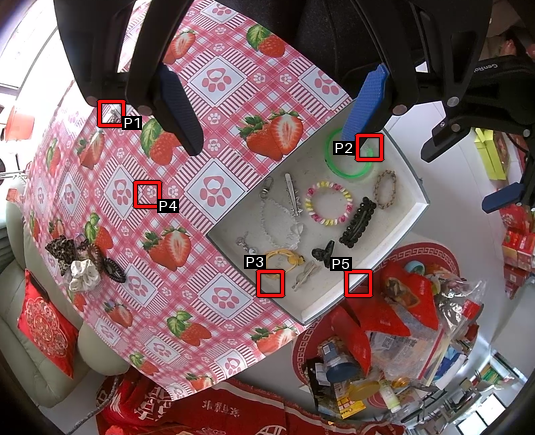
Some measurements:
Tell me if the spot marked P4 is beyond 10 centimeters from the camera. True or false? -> True
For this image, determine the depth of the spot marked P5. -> 28.1 centimeters
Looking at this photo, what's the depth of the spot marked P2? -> 26.8 centimeters
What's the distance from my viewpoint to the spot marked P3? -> 30.9 centimeters
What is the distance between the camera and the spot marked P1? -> 25.8 centimeters
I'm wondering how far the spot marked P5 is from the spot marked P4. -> 35.5 centimeters
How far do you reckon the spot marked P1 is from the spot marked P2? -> 44.4 centimeters
